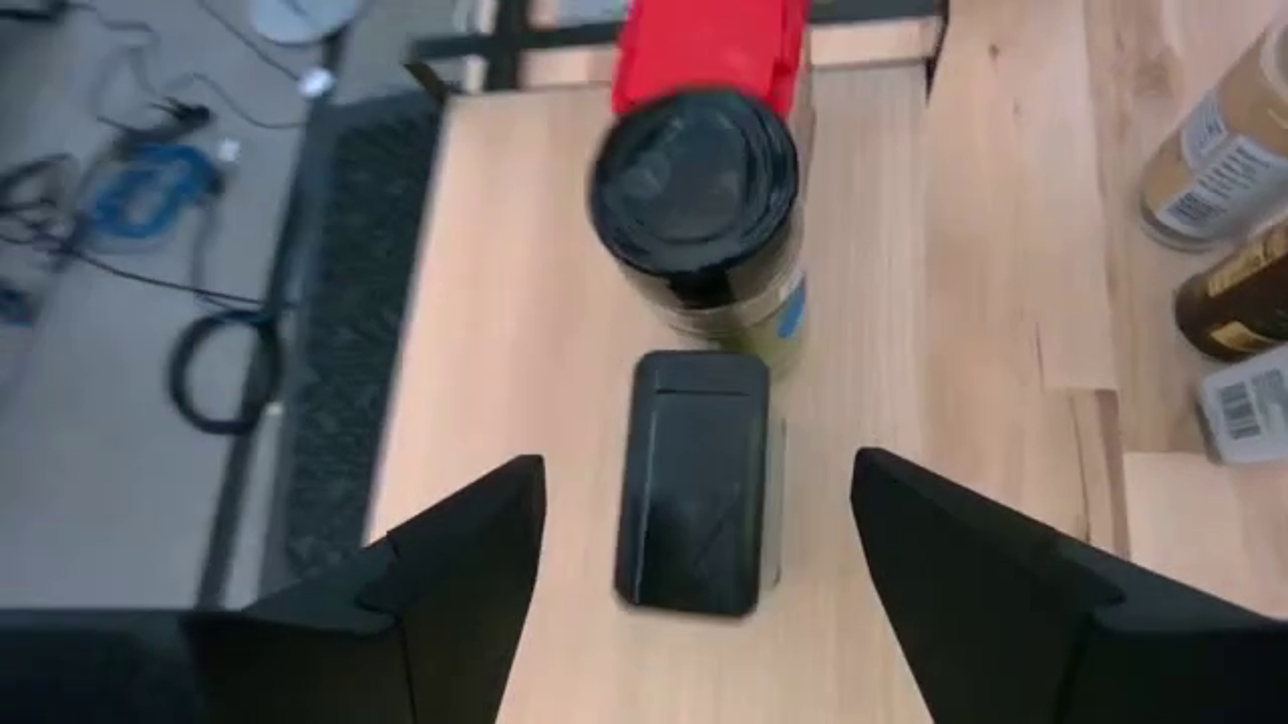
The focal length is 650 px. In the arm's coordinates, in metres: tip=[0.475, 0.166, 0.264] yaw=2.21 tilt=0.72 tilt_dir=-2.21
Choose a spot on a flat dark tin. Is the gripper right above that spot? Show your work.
Flat dark tin: pixel (697, 479)
Where the gripper would land: (733, 505)
Error right in the picture ≈ -0.007 m
Error up in the picture ≈ 0.005 m
Picture right, in the arm's axes = (cos(yaw), sin(yaw)) = (cos(2.21), sin(2.21)) = (-0.597, 0.803)
Picture up, in the arm's axes = (-sin(yaw), cos(yaw)) = (-0.803, -0.597)
Move = error right × picture right + error up × picture up = -0.007 × (-0.597, 0.803) + 0.005 × (-0.803, -0.597) = (0.000, -0.009) m
Target = tip + move = (0.475, 0.166) + (0.000, -0.009) = (0.475, 0.157) m
Distance to move = √(0.000² + (-0.009)²) = 0.009 m
Lined up (within 0.02 m)? 0.009 < 0.02, so yes
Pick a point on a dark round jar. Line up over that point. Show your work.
Dark round jar: pixel (697, 192)
Where the gripper would land: (733, 505)
Error right in the picture ≈ -0.001 m
Error up in the picture ≈ 0.059 m
Picture right, in the arm's axes = (cos(yaw), sin(yaw)) = (cos(2.21), sin(2.21)) = (-0.597, 0.803)
Picture up, in the arm's axes = (-sin(yaw), cos(yaw)) = (-0.803, -0.597)
Move = error right × picture right + error up × picture up = -0.001 × (-0.597, 0.803) + 0.059 × (-0.803, -0.597) = (-0.047, -0.036) m
Target = tip + move = (0.475, 0.166) + (-0.047, -0.036) = (0.428, 0.130) m
Distance to move = √((-0.047)² + (-0.036)²) = 0.059 m
Already lined up (within 0.02 m)? 0.059 ≥ 0.02, so no
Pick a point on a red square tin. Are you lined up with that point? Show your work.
Red square tin: pixel (709, 47)
Where the gripper would land: (733, 505)
Error right in the picture ≈ 0.000 m
Error up in the picture ≈ 0.116 m
Picture right, in the arm's axes = (cos(yaw), sin(yaw)) = (cos(2.21), sin(2.21)) = (-0.597, 0.803)
Picture up, in the arm's axes = (-sin(yaw), cos(yaw)) = (-0.803, -0.597)
Move = error right × picture right + error up × picture up = 0.000 × (-0.597, 0.803) + 0.116 × (-0.803, -0.597) = (-0.093, -0.069) m
Target = tip + move = (0.475, 0.166) + (-0.093, -0.069) = (0.382, 0.097) m
Distance to move = √((-0.093)² + (-0.069)²) = 0.116 m
Lined up (within 0.02 m)? 0.116 ≥ 0.02, so no
